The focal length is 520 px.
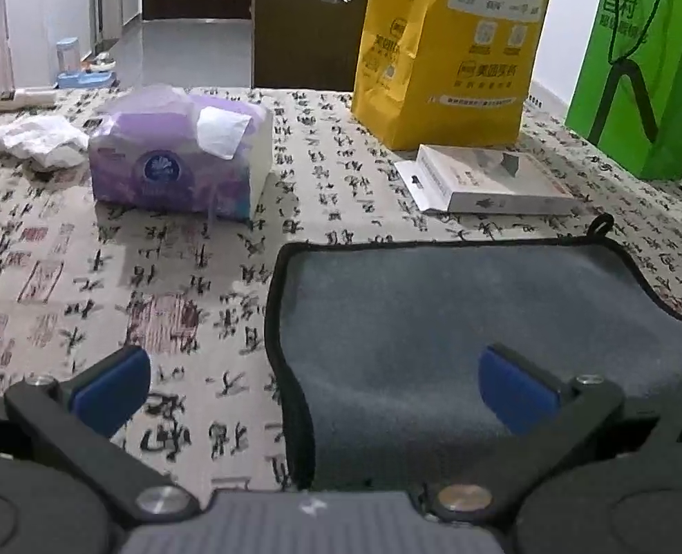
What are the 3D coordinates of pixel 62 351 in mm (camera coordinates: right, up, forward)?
(-158, -46, 263)

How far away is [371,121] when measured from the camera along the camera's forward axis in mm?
546

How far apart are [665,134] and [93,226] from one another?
0.623 meters

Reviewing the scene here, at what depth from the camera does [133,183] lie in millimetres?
367

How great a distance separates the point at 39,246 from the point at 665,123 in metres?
0.661

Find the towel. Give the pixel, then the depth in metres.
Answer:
(464, 316), 0.310 metres

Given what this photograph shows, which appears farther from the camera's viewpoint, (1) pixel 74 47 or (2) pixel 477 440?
(1) pixel 74 47

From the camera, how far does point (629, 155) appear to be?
0.571 m

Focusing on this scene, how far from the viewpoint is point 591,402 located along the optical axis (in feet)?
0.283

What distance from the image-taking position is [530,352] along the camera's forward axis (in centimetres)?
28.9

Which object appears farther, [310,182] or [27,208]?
[310,182]

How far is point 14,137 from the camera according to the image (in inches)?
16.75

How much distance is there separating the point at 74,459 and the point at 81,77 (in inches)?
111.04

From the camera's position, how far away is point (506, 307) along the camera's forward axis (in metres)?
0.321

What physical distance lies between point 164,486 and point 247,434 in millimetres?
189

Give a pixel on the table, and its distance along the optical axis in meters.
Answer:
(57, 288), 0.302 meters

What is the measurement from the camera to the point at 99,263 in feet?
1.075

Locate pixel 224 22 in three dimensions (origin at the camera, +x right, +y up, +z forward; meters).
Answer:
(-1.002, 2.186, 3.996)

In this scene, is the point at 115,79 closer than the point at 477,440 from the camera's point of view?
No
